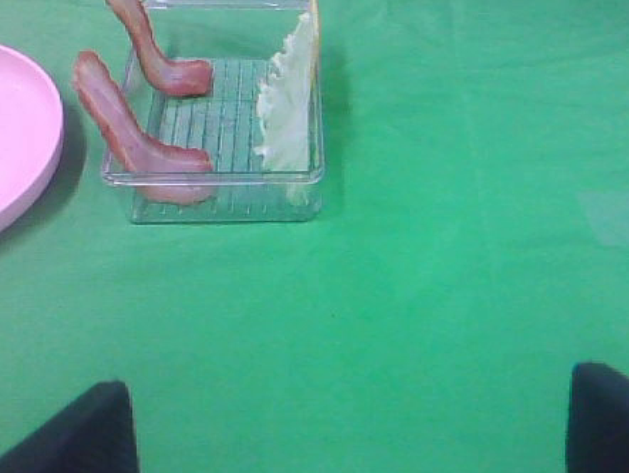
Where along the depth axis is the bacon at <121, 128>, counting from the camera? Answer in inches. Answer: 17.6
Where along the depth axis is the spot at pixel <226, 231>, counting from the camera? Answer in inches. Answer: 18.0
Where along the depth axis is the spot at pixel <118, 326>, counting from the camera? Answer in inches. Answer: 16.2
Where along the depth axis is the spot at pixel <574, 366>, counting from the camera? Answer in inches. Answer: 15.6
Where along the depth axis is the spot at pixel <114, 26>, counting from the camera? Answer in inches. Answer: 23.3
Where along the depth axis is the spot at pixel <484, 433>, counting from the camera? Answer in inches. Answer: 14.7
